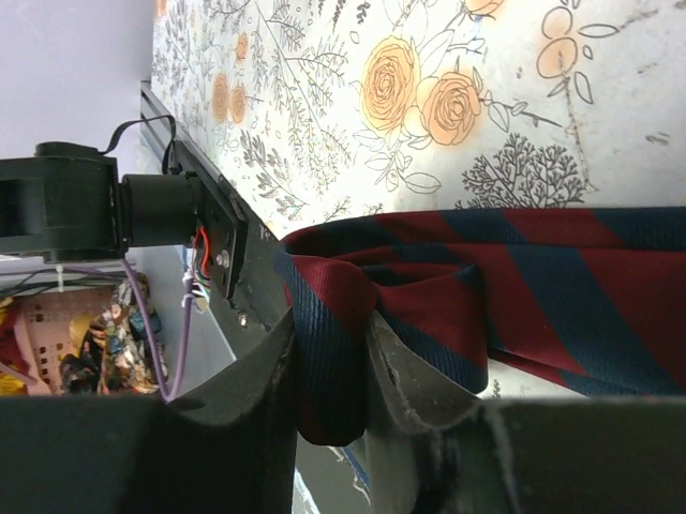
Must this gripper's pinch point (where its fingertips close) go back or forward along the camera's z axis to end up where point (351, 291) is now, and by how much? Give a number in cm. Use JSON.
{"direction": "back", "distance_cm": 3.2}

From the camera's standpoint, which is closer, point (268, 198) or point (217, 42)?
point (268, 198)

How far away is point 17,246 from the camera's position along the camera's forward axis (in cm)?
31.4

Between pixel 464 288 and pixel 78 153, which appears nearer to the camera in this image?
pixel 464 288

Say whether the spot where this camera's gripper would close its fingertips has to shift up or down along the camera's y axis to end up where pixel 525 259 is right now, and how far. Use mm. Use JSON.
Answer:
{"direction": "up", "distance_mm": 19}

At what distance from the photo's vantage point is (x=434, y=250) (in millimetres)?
160

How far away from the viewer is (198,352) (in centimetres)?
45.5

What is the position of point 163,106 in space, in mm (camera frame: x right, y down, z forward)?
(-206, -173, 529)

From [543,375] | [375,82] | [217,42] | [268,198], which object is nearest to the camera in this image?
[543,375]

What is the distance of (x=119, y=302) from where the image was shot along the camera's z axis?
610mm

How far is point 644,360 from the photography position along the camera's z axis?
0.114 m

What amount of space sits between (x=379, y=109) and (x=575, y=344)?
12.8 cm

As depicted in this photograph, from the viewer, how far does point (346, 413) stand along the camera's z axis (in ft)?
0.362

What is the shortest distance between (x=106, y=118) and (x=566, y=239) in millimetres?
639

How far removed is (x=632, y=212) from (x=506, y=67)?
0.209 ft

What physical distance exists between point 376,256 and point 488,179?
47 mm

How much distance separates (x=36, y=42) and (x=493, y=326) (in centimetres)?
62.5

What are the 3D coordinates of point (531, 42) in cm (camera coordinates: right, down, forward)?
(5.8, -6.6, 14.4)

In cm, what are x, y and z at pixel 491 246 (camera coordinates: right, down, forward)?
(4.7, -0.3, 14.7)

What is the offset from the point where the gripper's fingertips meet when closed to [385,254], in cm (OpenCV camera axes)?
(1.8, -2.1, 1.5)

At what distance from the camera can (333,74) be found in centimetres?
23.5

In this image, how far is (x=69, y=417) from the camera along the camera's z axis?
0.032m

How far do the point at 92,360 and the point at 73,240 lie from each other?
41.0 centimetres

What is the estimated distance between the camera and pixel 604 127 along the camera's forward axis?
12.8cm

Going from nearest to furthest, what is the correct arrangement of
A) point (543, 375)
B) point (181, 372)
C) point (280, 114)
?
point (543, 375), point (280, 114), point (181, 372)

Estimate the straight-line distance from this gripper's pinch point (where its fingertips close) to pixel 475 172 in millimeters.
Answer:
72

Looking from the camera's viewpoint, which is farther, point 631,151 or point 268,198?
point 268,198
